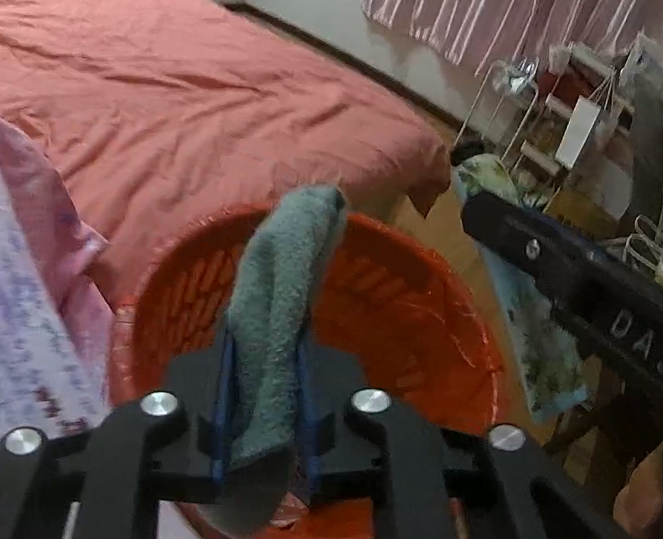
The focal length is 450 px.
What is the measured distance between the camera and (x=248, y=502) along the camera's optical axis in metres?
0.107

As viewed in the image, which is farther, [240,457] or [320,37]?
[320,37]

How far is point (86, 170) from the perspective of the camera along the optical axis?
65.4 cm

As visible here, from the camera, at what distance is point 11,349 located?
19.4 centimetres

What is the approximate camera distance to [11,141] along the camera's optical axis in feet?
1.145

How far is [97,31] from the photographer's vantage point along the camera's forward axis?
3.422 ft

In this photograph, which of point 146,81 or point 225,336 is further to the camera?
point 146,81

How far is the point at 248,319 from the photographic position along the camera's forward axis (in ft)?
0.347

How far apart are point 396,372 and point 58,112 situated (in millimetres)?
804

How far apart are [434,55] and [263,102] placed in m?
1.671

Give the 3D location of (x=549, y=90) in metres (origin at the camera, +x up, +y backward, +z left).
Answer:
(0.700, -1.595, -0.943)

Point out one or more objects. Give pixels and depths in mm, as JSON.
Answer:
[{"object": "grey-green cloth", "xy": [274, 303], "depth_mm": 108}, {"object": "orange basket", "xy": [419, 289], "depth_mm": 352}]

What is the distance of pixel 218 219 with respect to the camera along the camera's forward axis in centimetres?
32.0

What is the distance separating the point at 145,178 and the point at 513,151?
1.702 metres

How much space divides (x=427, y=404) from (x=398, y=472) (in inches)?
11.62

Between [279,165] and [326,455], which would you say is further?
[279,165]

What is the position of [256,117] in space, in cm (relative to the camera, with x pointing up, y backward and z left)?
(32.6, -90.9, 15.7)

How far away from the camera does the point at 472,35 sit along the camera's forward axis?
194.5cm
